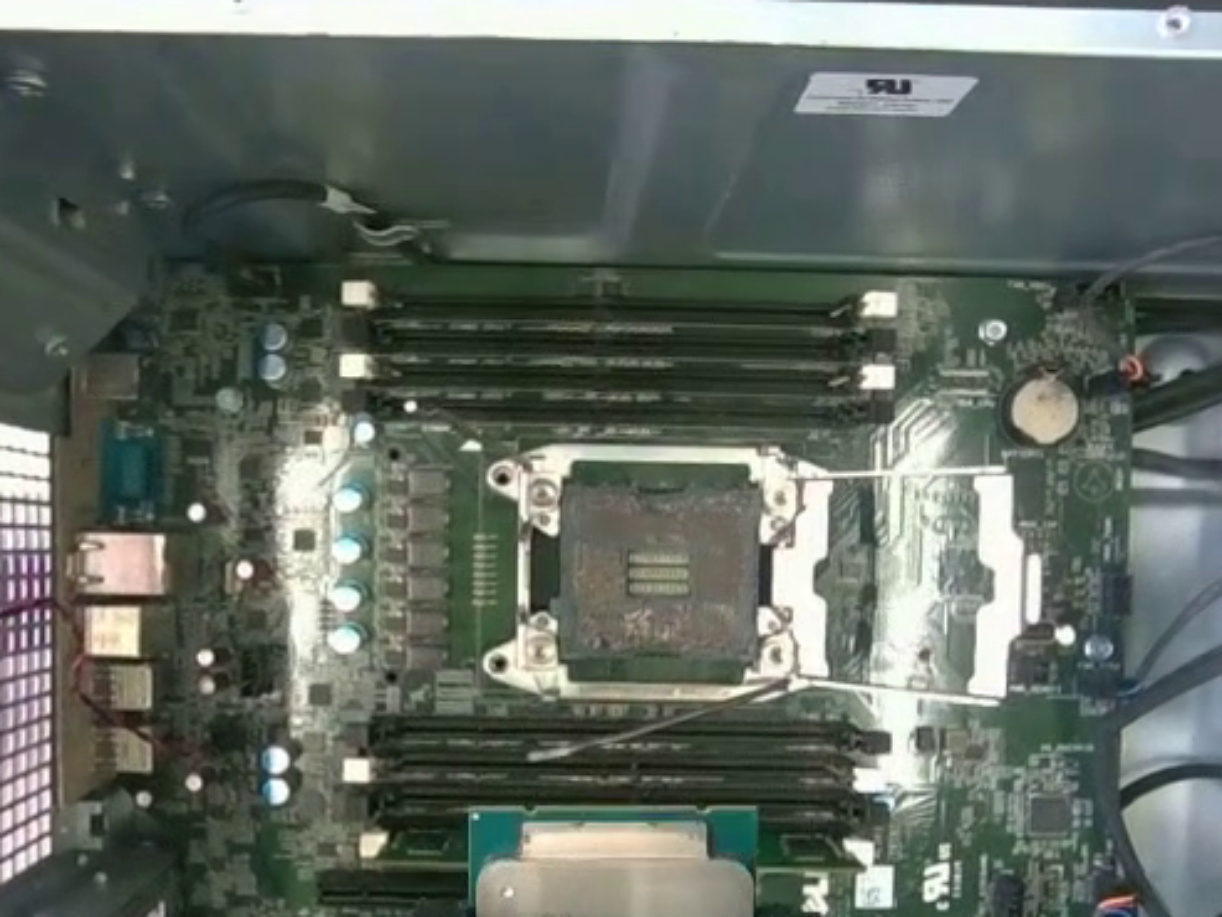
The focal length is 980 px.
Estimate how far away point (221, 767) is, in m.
0.297
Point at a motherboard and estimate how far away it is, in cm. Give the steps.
Pixel: (449, 541)
Opposite edges: (84, 649), (1118, 663)
Apparent span = √((1118 − 84)² + (663 − 649)²) = 1034 px
Real span ≈ 30.3 cm
Depth = focal length × real span / apparent span = 980 × 30.3 / 1034 = 28.7 cm
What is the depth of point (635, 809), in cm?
15.6
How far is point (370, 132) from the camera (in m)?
0.210
